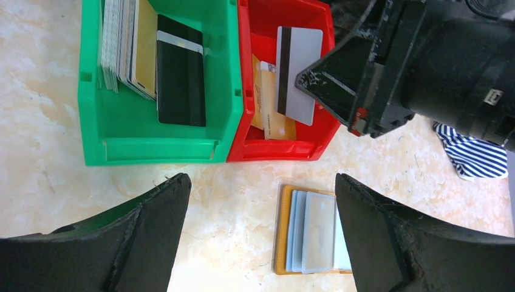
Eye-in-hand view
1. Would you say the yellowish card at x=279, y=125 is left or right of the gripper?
right
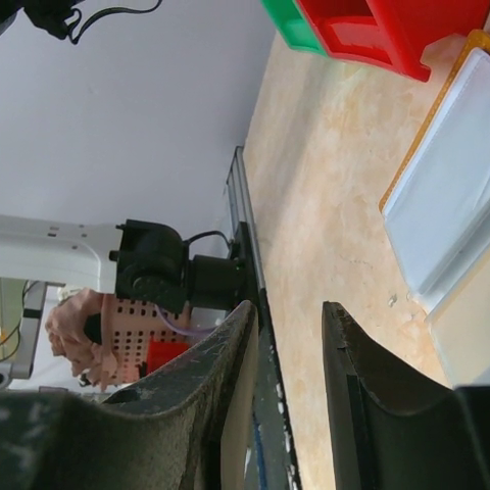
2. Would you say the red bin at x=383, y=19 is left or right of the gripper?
right
